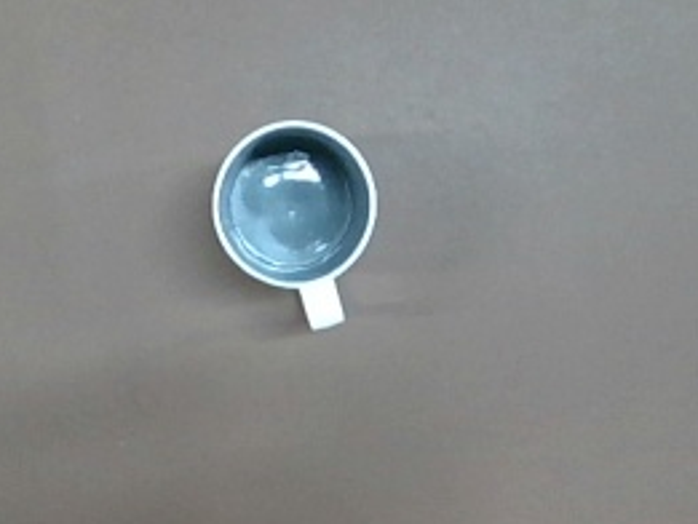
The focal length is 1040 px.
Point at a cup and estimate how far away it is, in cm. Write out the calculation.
Pixel: (292, 193)
Edge pixels: (269, 281), (320, 126)
Apparent span = √((320 - 269)² + (281 - 126)²) = 163 px
Real span ≈ 9.0 cm
Depth = focal length · real span / apparent span = 1040 · 9.0 / 163 = 57.4 cm
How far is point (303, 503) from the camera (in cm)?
64.1
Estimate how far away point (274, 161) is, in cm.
58.5
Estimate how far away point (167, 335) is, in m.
0.62
